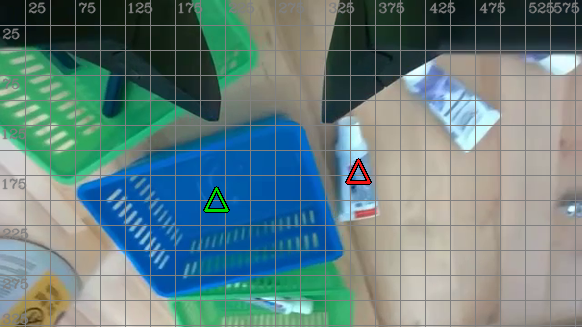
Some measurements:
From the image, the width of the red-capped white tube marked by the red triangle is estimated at 2.8 centimeters.
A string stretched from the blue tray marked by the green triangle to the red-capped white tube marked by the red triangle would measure 12.3 centimeters.
